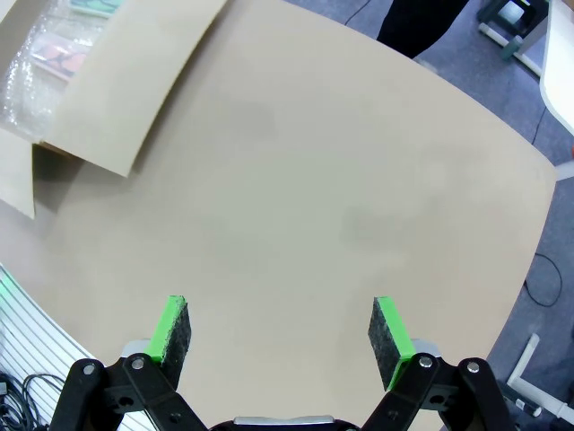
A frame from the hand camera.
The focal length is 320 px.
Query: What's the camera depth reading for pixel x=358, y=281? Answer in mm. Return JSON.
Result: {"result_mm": 384}
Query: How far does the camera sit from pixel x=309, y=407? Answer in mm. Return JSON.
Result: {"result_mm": 373}
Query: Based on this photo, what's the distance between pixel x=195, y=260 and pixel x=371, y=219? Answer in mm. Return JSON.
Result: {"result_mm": 224}
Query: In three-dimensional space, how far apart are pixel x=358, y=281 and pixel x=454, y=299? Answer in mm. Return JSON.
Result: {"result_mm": 136}
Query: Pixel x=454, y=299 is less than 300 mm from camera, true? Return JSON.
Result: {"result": false}
